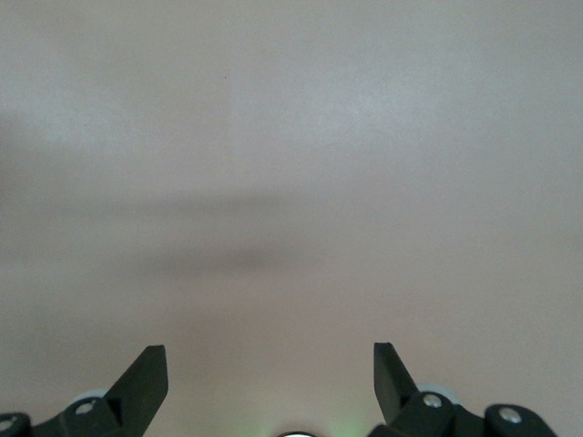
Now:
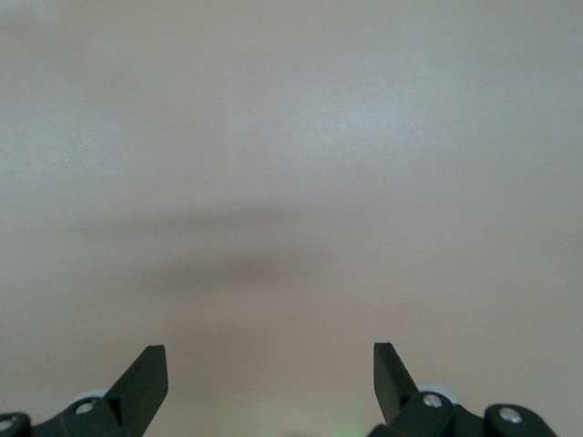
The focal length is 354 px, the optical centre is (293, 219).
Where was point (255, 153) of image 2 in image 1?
[261, 136]
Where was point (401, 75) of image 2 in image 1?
[416, 57]
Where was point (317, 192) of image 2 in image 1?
[324, 178]
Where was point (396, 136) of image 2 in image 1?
[409, 121]
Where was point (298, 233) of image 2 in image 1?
[303, 221]
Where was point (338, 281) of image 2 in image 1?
[343, 271]
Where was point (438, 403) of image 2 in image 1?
on the gripper
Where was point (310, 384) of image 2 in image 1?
[311, 375]
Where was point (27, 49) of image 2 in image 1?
[22, 20]
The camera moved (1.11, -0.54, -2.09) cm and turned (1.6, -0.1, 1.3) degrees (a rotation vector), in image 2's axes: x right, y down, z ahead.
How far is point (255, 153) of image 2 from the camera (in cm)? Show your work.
Match in image 1: (261, 136)
Lens distortion: small
Without the rotation = (261, 136) rotated by (-1.6, 0.1, -1.3) degrees = (260, 147)
Shift in y = 147 - 153 = -6 px, too small to triangulate
Depth ≈ 61.2 cm
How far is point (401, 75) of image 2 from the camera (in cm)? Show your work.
Match in image 1: (416, 57)
Lens distortion: small
Without the rotation = (416, 57) rotated by (-1.6, 0.1, -1.3) degrees = (412, 66)
Shift in x = 412 - 401 = 11 px
Pixels from centre = 412 - 293 = 119 px
Depth = (focal length × move right - pixels from centre × move ahead) / shift = (354 × 1.11 - 119 × (-2.09)) / 11 = (392.94 - (-248.71)) / 11 = 641.65 / 11 = 58.3 cm
